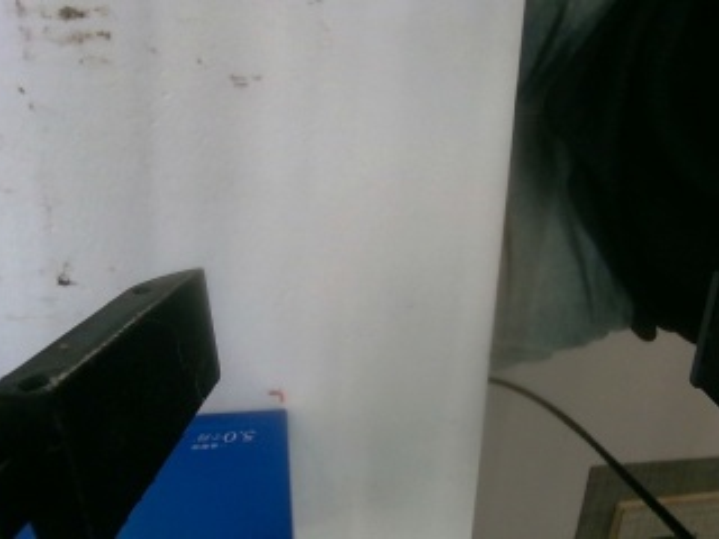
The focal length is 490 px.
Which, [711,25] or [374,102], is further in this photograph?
[711,25]

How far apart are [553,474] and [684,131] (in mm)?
1065

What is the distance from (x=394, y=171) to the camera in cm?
29.3

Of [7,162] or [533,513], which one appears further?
[533,513]

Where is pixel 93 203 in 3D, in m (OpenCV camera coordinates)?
(-0.141, -0.035, 0.273)

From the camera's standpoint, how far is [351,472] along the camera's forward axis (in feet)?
1.116

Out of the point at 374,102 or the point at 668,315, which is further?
the point at 668,315

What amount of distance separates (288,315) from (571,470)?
3.763 feet

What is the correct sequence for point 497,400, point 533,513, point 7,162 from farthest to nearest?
1. point 533,513
2. point 497,400
3. point 7,162

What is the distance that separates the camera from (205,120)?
0.887 feet

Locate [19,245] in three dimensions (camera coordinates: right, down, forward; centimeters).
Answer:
(-17.8, -1.2, 27.3)

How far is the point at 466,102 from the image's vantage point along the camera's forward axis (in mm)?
289

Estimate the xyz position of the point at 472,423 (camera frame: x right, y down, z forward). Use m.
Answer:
(0.083, 0.111, 0.347)

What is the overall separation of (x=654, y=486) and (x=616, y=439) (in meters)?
0.217

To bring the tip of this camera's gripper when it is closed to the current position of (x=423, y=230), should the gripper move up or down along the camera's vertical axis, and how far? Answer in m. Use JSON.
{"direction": "up", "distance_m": 0.032}

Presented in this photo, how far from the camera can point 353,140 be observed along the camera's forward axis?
0.935 feet

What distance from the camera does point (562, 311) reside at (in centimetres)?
43.7

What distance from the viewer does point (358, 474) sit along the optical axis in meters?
0.342

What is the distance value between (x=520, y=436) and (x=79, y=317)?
41.73 inches

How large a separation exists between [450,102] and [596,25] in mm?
190

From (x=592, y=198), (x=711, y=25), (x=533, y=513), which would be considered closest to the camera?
(x=711, y=25)

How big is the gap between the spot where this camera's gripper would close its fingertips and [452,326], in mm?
219

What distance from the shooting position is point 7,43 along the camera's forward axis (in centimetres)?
24.9

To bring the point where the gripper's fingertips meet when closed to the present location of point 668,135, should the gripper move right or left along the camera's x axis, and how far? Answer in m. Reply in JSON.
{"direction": "right", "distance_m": 0.210}

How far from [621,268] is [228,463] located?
0.354m

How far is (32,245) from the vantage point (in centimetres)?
27.4

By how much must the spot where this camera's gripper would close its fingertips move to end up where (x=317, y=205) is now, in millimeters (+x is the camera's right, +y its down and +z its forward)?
(-44, -45, 179)
